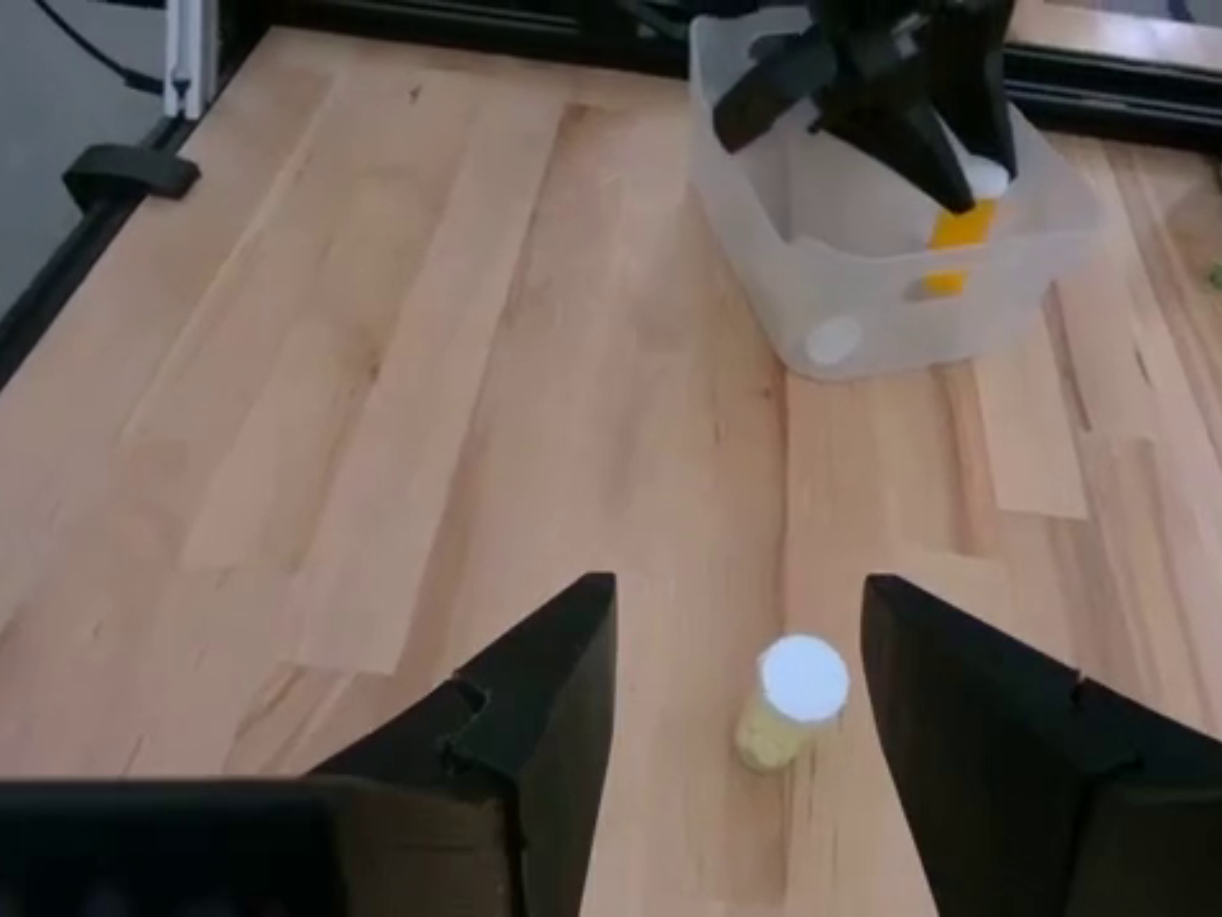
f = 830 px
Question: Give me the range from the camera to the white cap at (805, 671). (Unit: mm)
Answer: Approximately 240 mm.

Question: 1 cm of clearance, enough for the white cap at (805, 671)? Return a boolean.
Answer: False

